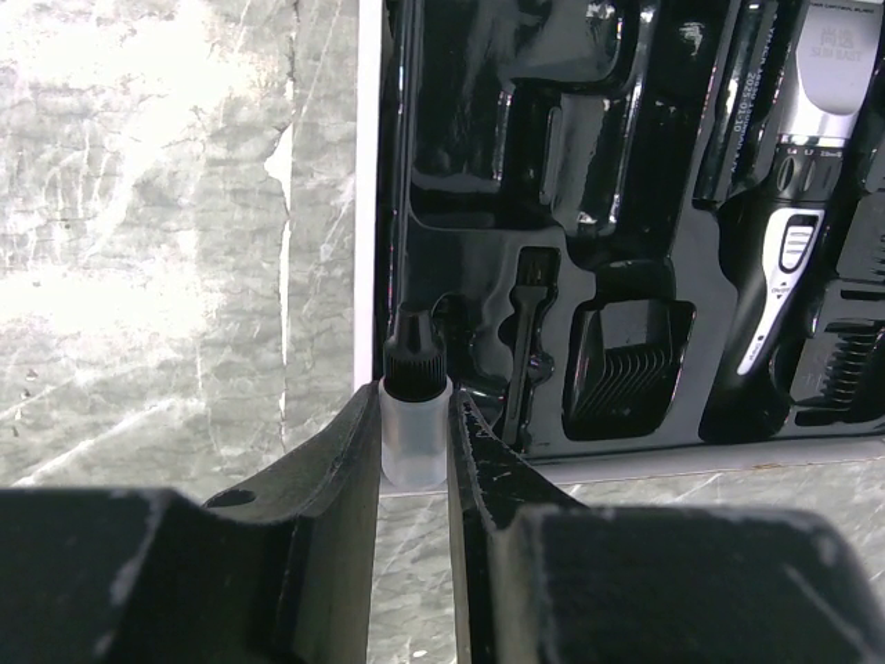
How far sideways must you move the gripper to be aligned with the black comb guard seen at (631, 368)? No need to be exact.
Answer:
Right by 8 centimetres.
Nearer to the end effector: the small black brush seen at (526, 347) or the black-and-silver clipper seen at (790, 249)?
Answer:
The small black brush.
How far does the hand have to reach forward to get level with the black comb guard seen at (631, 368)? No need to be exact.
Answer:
~5 centimetres.
